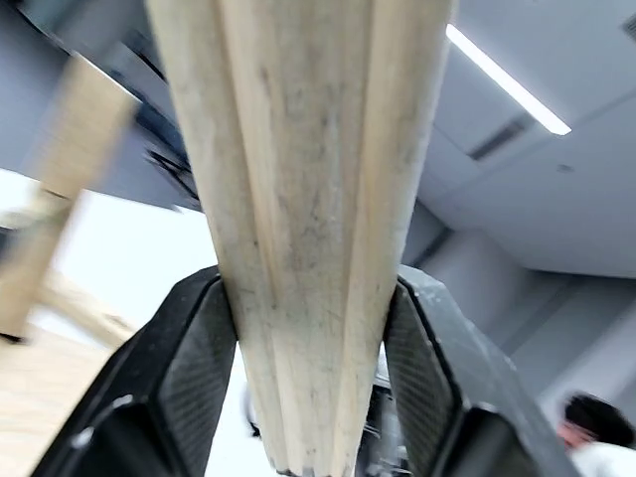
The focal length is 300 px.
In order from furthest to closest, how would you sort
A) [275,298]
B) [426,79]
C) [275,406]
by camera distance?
[275,406]
[275,298]
[426,79]

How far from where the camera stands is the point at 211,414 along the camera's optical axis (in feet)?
0.23

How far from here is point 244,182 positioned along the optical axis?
61 mm

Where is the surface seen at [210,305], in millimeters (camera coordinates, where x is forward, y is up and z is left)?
(70, -12, 25)

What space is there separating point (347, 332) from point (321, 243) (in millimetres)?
26

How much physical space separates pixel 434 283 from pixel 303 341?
3.7cm

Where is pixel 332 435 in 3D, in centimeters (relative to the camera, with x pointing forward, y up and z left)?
(10.6, -6.3, -0.5)

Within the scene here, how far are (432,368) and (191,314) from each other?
0.161ft

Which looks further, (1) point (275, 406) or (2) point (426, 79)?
(1) point (275, 406)

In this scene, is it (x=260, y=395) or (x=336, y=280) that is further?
(x=260, y=395)

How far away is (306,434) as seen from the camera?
0.11 m

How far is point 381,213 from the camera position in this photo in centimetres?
6.1

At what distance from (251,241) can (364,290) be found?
2.8 cm

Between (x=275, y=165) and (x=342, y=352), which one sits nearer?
(x=275, y=165)

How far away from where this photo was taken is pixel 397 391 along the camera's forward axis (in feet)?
0.24

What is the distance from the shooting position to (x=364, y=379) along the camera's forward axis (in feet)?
0.29

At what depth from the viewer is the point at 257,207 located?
6.2 cm

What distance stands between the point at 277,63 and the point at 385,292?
51 mm

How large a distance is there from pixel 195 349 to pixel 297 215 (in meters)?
0.04

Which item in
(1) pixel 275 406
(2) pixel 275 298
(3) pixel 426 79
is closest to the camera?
(3) pixel 426 79

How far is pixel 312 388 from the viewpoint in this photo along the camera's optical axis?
9.2 cm

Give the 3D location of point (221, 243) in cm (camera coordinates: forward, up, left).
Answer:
(6.9, 0.2, 2.2)

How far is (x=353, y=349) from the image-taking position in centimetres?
8.1
